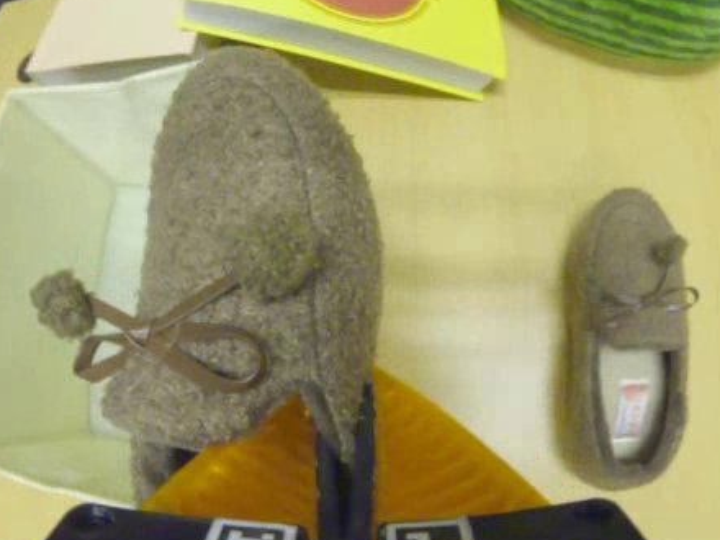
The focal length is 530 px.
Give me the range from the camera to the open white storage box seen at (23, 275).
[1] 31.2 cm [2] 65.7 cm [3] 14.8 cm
1
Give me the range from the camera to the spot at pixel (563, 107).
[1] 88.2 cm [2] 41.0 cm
2
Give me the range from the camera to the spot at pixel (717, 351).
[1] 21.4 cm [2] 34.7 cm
2
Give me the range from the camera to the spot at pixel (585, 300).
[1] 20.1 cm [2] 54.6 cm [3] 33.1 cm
3
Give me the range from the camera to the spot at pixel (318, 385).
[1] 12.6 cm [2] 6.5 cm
1
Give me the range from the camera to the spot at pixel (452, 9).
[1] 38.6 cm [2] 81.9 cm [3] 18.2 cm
1
